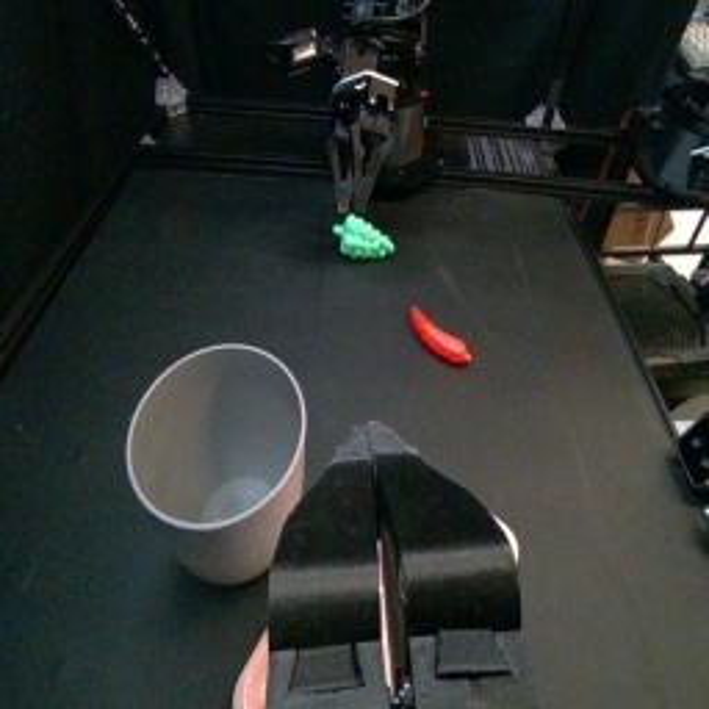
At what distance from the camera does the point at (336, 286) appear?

Approx. 0.572 meters

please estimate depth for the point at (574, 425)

Approx. 0.454 meters

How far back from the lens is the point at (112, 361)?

Approx. 0.493 meters

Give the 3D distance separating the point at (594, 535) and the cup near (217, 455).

Approx. 0.340 meters

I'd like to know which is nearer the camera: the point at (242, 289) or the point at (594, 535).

The point at (594, 535)

